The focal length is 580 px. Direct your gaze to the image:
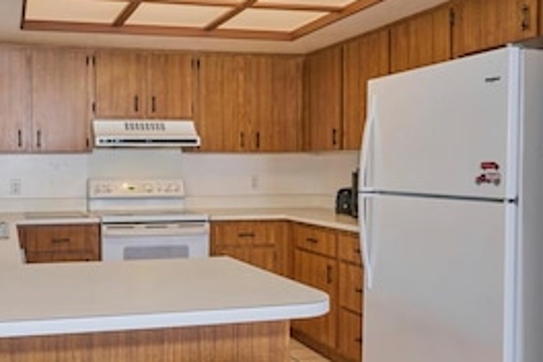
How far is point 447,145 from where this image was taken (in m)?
2.68

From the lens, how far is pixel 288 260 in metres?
4.51

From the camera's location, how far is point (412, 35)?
3.76 metres

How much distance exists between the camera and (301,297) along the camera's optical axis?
58.8 inches

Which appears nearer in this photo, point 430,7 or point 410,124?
point 410,124

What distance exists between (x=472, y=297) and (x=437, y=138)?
66 cm

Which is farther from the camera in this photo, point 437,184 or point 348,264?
point 348,264

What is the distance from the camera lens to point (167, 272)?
171 cm

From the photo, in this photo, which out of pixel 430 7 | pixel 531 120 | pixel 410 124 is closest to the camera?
pixel 531 120

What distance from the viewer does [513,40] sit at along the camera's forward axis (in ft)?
10.1

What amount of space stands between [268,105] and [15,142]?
2069 mm

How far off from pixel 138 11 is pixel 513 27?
6.35 feet

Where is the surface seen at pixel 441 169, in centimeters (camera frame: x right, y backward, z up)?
(67, -271, 5)

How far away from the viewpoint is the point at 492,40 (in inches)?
126

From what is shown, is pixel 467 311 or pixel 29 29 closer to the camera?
pixel 467 311

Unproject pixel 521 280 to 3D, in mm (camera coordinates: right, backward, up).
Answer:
(873, -2471, -368)

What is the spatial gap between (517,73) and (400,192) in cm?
76

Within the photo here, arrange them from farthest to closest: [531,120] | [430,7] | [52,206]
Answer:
[52,206] → [430,7] → [531,120]

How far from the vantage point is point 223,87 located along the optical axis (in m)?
4.71

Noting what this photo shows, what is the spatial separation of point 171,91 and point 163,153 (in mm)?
525

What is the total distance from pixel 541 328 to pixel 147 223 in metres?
2.41

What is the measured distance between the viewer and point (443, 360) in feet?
8.89

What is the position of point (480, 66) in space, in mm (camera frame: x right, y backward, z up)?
(761, -2526, 447)
